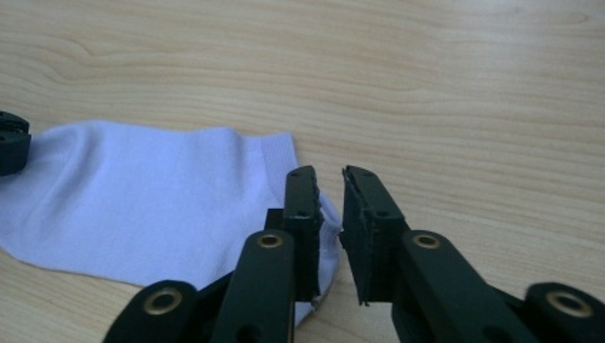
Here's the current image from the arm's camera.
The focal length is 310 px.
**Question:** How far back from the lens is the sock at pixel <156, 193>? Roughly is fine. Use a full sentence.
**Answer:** The depth of the sock at pixel <156, 193> is 156 millimetres.

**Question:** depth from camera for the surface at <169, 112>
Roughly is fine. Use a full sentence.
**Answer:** The surface at <169, 112> has a depth from the camera of 183 millimetres.

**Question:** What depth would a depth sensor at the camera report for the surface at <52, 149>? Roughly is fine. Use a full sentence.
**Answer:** The camera sees the surface at <52, 149> at a depth of 166 millimetres.

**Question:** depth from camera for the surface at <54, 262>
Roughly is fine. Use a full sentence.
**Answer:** Seen from the camera, the surface at <54, 262> lies at a depth of 138 millimetres.

